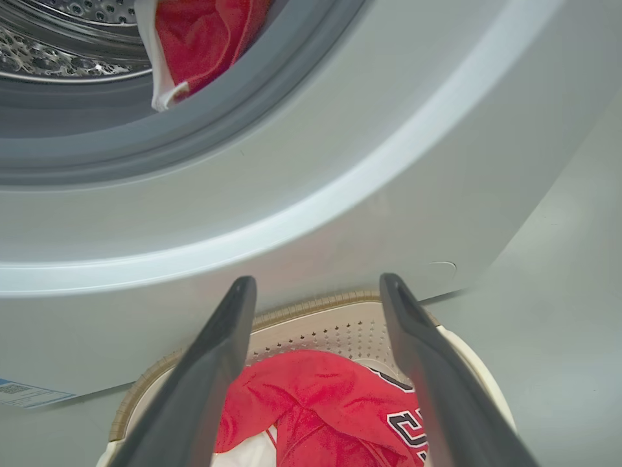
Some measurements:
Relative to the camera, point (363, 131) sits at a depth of 158 mm.
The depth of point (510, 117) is 155 mm.
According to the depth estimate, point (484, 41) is 127 mm from the camera.
